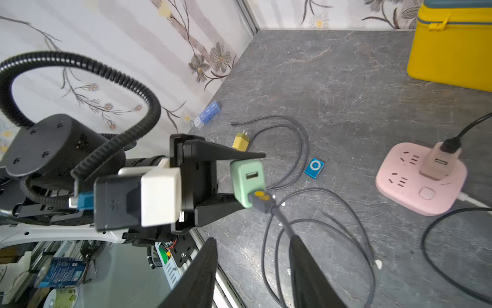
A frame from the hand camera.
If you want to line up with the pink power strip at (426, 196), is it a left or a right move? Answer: right
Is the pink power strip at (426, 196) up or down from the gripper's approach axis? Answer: down
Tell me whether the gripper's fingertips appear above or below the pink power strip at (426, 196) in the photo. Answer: below
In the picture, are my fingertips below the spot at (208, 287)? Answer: no
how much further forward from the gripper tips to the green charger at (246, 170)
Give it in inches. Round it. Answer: ~3 in
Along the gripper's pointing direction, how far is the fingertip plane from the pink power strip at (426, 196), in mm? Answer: ~150 mm
